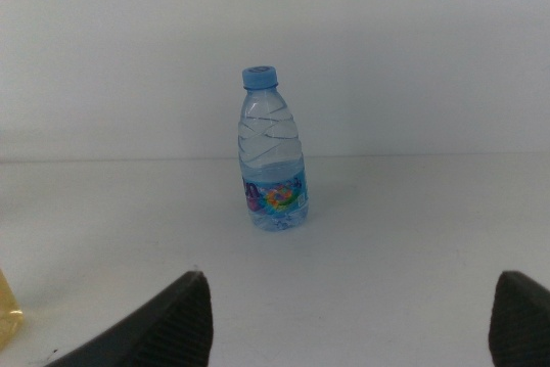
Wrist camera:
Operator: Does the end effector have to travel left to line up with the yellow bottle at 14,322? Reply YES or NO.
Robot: YES
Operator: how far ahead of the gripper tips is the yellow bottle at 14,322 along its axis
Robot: In the gripper's forward direction, the gap from the tips to the yellow bottle at 14,322 measures 21.0 cm.
